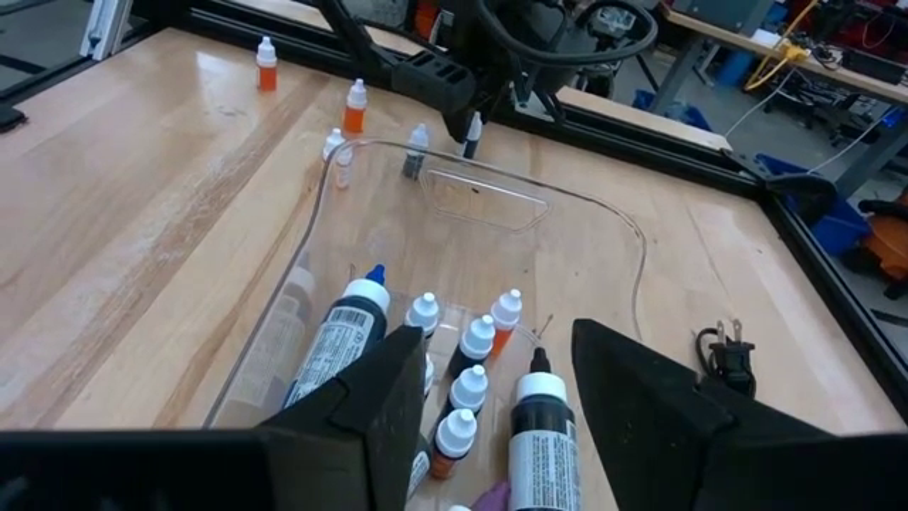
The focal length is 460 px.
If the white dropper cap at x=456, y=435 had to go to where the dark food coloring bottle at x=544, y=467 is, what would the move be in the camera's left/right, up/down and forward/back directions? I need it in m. right by 0.039, then down by 0.012, then back by 0.008
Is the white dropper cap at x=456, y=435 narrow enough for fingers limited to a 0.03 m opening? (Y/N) Y
